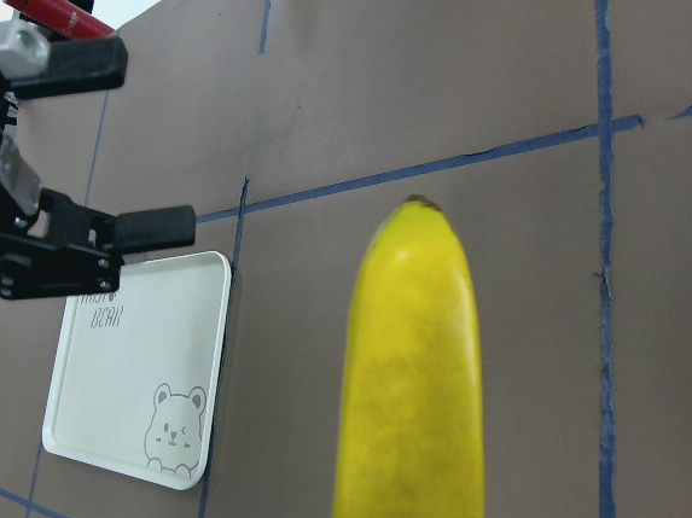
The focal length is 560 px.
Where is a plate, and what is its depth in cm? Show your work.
Pixel: (133, 389)
Edges: (121, 473), (149, 261)
Size in pixels = sqrt((149 - 121)^2 + (473 - 261)^2) = 214 px
True size ≈ 27.0 cm
Distance from the camera = focal length * true size / size in pixels = 560 * 27.0 / 214 = 70.7 cm
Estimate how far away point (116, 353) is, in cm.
75.6
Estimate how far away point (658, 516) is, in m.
0.34
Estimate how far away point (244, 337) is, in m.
0.60
